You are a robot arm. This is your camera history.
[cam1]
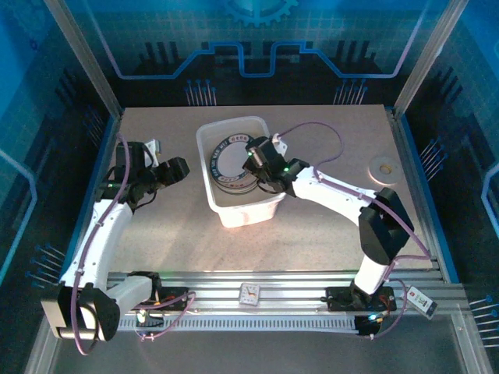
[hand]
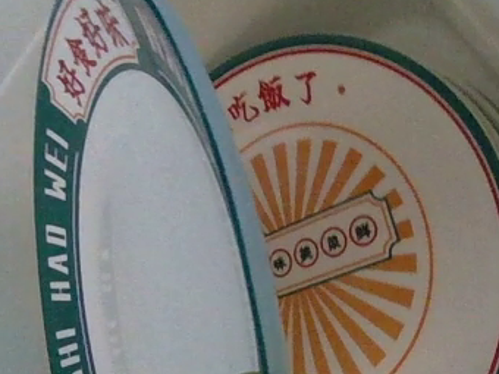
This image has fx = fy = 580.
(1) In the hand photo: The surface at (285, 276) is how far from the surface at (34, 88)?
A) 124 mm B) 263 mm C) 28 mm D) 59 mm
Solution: A
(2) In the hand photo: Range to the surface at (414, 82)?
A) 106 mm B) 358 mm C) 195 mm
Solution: C
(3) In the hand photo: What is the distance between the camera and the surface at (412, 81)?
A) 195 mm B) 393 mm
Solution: A
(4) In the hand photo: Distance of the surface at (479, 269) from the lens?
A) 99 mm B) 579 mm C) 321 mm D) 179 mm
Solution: D
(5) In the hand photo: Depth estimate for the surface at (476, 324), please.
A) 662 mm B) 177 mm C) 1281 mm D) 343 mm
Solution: B
